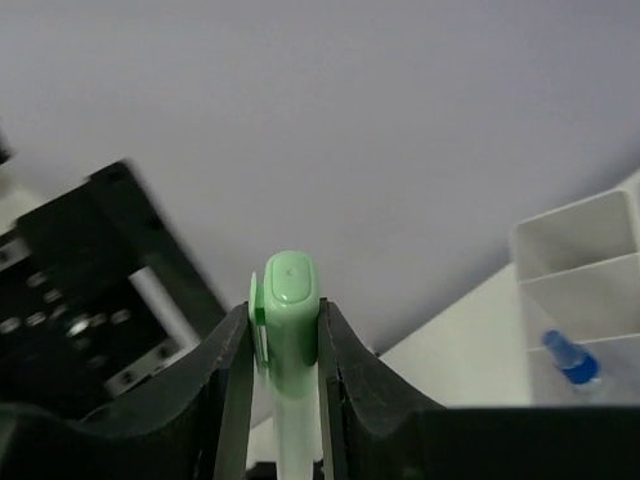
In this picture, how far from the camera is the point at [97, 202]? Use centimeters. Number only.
22.6
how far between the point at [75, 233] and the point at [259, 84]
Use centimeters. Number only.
36.3
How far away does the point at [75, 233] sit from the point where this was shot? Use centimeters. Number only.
22.3
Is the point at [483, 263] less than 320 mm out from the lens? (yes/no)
no
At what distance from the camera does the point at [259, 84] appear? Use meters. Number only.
0.544
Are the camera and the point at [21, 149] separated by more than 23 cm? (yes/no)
yes
